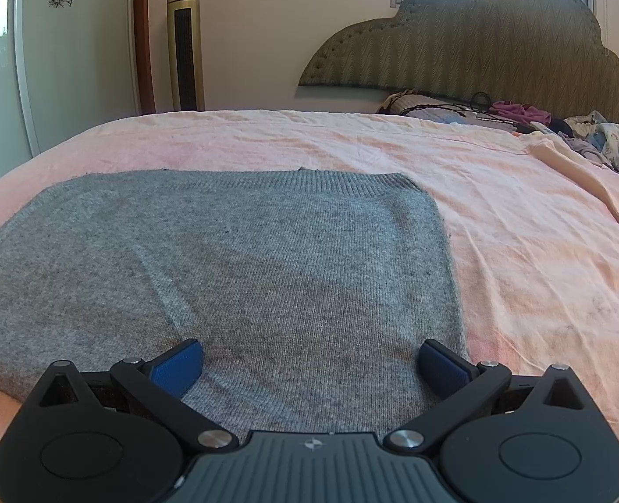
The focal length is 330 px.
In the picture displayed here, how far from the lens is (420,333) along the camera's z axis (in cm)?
15.3

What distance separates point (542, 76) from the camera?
1.057 metres

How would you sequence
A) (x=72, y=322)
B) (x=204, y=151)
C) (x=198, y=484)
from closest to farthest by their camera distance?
(x=198, y=484), (x=72, y=322), (x=204, y=151)

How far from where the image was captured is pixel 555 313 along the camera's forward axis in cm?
15.6

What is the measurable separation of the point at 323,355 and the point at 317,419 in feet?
0.105

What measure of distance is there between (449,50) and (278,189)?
129.3 centimetres

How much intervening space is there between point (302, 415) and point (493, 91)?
153.2cm

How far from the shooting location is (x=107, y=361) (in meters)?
0.129

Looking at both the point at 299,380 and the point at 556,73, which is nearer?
the point at 299,380

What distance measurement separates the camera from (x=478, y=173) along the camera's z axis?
13.68 inches

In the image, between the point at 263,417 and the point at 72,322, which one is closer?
the point at 263,417

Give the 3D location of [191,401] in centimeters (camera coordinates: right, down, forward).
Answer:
(-4.9, 6.1, 11.8)

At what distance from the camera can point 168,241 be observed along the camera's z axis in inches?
7.93

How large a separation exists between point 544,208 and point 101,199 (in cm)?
44.2

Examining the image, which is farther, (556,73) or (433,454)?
(556,73)

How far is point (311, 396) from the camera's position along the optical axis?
12.5 centimetres

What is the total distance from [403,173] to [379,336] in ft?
0.769

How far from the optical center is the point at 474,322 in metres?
0.159

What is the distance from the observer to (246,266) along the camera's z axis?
7.29 inches

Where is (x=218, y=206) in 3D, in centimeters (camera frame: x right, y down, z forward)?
(-6.8, -3.4, 23.7)

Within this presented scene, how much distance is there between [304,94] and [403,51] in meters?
0.460

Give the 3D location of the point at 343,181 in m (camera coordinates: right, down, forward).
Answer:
(0.030, -0.061, 0.280)

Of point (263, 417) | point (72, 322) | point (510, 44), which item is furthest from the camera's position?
point (510, 44)
